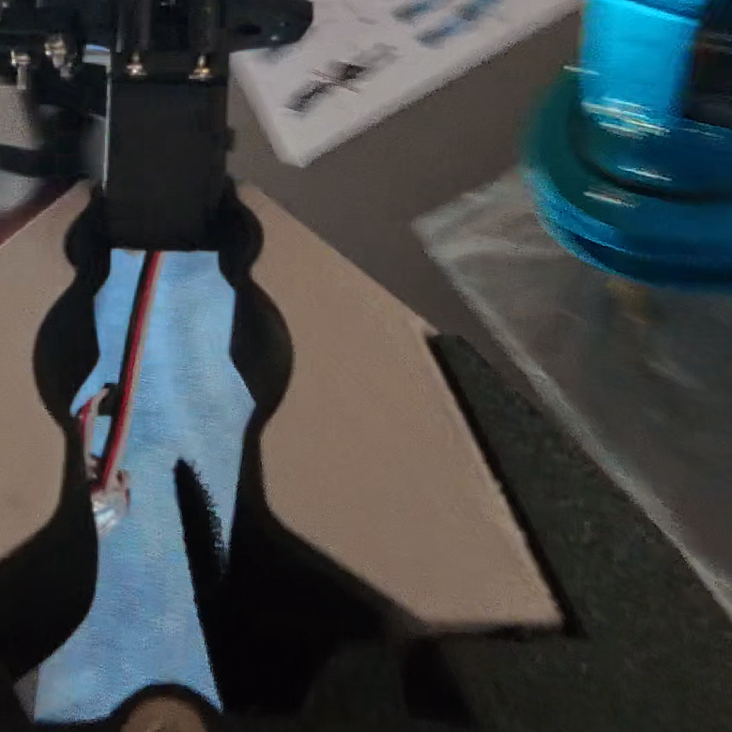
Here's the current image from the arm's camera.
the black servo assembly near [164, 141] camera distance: 114 mm
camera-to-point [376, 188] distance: 438 mm
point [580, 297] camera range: 358 mm
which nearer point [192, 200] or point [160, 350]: point [192, 200]
